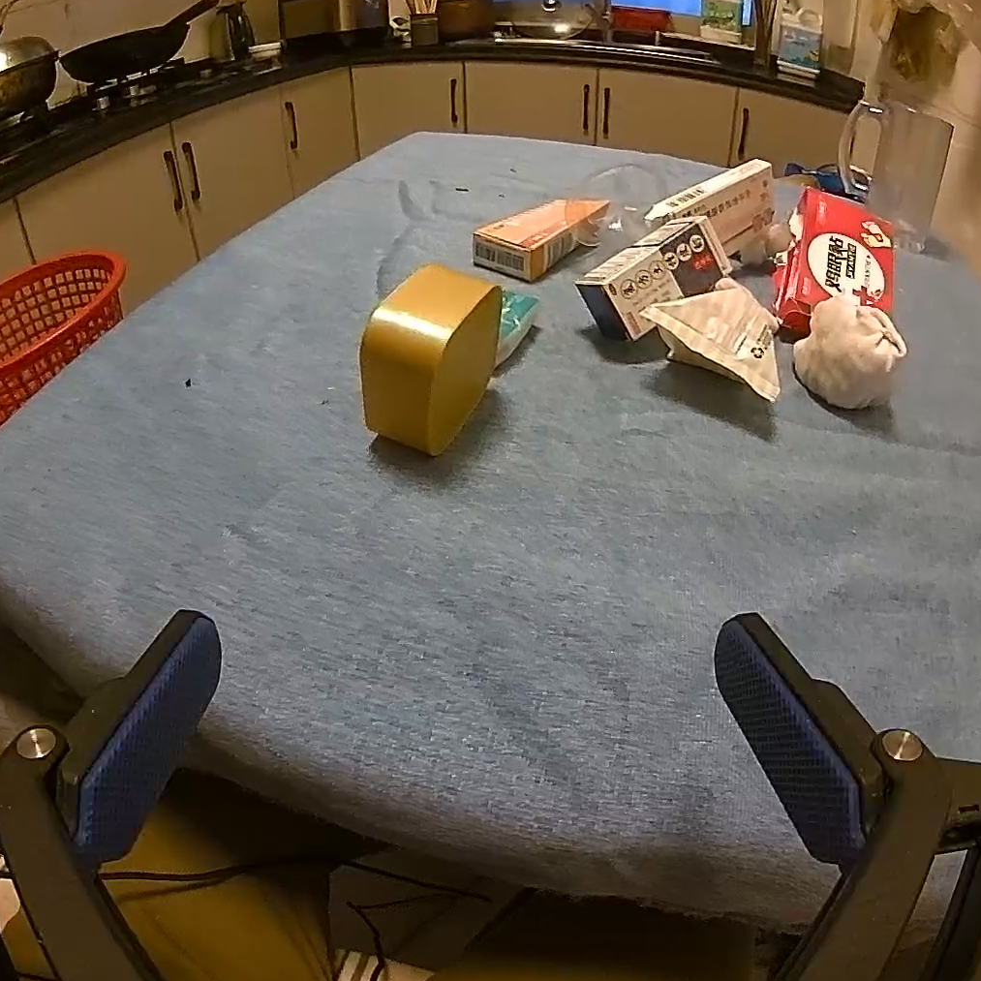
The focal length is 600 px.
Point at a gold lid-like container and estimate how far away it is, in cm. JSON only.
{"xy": [429, 356], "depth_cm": 20.7}
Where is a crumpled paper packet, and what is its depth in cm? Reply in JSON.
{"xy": [722, 342], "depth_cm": 26.3}
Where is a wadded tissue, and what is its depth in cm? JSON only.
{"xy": [848, 352], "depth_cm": 25.4}
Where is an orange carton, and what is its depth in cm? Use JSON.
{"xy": [538, 240], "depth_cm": 36.2}
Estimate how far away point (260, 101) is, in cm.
118.8
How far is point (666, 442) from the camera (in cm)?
25.5
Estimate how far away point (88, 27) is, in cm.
107.2
